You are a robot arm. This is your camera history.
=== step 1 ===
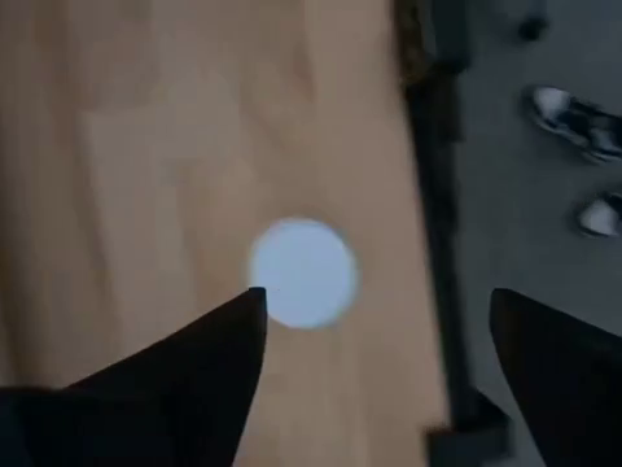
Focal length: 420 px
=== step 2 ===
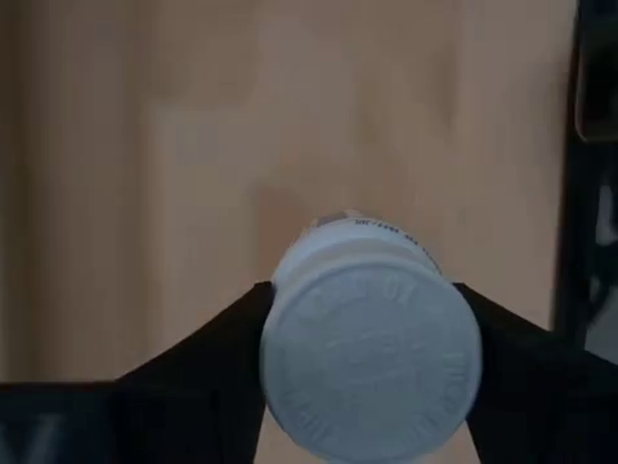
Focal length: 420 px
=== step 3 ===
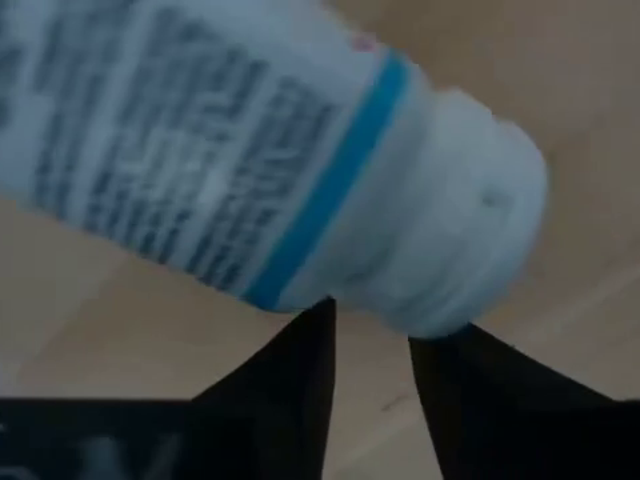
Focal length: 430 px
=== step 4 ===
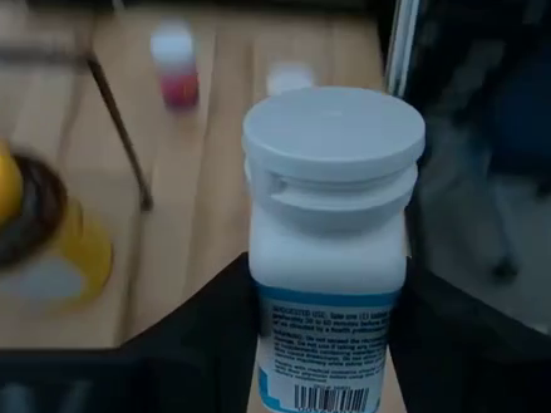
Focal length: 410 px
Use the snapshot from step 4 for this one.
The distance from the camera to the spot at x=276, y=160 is 8 cm.
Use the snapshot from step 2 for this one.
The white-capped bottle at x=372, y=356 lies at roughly 8 cm from the camera.
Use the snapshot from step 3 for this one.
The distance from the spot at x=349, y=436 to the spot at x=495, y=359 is 9 cm.
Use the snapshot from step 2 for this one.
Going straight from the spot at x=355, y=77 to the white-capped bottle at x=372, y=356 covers 14 cm.
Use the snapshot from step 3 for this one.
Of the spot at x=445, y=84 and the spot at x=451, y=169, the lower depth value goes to the spot at x=451, y=169.
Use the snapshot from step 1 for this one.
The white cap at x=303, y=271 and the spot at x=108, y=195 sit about 15 cm from each other.
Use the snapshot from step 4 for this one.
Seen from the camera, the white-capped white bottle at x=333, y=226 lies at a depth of 8 cm.
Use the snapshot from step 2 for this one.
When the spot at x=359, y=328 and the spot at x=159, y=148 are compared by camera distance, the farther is the spot at x=159, y=148.
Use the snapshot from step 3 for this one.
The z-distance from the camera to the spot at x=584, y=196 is 10 cm.
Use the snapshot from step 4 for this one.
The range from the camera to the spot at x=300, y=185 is 8 cm.
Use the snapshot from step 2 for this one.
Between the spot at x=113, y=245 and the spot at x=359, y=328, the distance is 15 cm.
